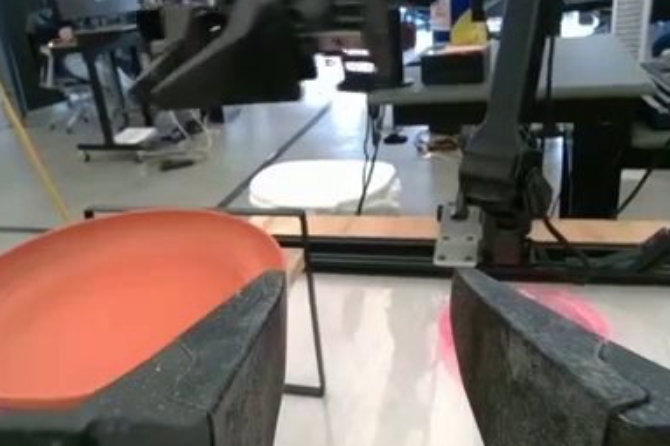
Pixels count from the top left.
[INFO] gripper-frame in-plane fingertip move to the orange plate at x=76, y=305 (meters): 0.168 to the left, 0.127 down
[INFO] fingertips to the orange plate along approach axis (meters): 0.219
